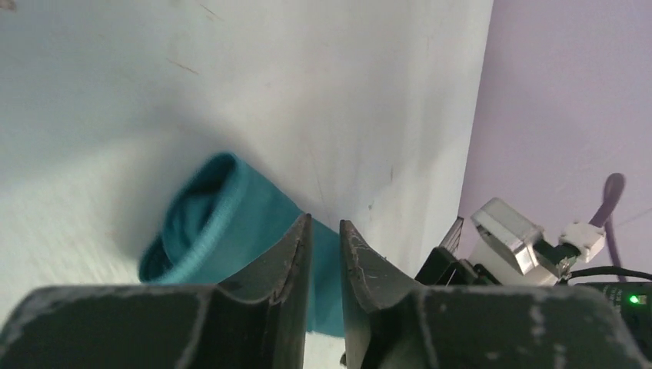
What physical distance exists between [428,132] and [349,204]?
181 mm

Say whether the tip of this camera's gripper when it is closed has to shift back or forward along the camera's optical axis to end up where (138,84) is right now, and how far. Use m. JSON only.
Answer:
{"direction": "back", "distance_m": 0.018}

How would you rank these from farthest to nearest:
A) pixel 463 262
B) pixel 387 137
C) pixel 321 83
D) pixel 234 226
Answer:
pixel 387 137 → pixel 463 262 → pixel 321 83 → pixel 234 226

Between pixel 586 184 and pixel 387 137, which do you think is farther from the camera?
pixel 586 184

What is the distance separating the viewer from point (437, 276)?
26.4 centimetres

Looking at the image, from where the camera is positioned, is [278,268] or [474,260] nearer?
[278,268]

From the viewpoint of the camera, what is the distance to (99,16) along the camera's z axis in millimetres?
116

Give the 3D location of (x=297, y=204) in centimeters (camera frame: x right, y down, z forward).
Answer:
(-2.2, 1.3, 24.0)

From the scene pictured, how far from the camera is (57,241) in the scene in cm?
12.4

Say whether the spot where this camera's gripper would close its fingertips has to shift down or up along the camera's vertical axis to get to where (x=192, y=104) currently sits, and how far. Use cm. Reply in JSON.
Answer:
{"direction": "up", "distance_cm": 5.5}

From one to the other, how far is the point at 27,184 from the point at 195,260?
66 millimetres

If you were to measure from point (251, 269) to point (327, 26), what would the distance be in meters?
0.178

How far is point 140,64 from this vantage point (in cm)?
13.0

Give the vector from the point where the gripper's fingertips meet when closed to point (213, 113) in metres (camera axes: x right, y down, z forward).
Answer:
(-0.055, -0.054, 0.014)

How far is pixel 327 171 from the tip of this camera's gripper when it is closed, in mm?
115

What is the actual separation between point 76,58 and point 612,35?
641mm

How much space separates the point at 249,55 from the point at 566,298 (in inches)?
6.76

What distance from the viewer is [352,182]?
0.298 m

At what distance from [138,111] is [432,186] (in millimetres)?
441

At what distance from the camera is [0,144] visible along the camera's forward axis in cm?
10.4

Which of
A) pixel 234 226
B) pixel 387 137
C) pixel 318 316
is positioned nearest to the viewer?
pixel 234 226

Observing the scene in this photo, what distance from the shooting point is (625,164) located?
21.05 inches

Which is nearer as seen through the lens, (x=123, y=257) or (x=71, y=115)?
(x=71, y=115)

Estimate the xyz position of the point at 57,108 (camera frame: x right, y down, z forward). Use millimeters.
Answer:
(-94, -27, 113)

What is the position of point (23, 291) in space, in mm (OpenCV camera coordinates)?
(-111, 39, 120)

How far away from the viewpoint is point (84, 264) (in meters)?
0.134

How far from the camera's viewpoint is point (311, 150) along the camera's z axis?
23.5 cm
